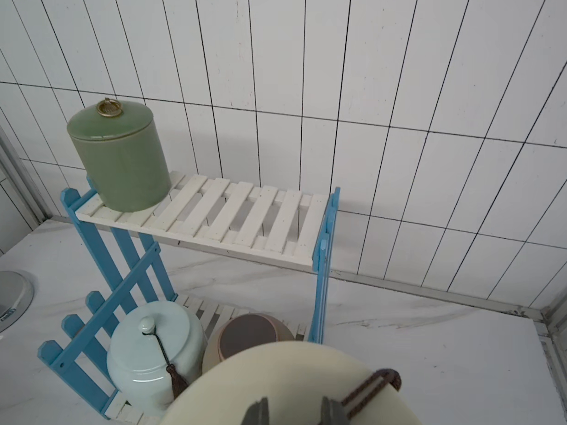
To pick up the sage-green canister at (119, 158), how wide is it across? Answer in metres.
The sage-green canister at (119, 158): about 0.078 metres.
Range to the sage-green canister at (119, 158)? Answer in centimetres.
The camera is 30.4 centimetres from the sage-green canister at (119, 158).
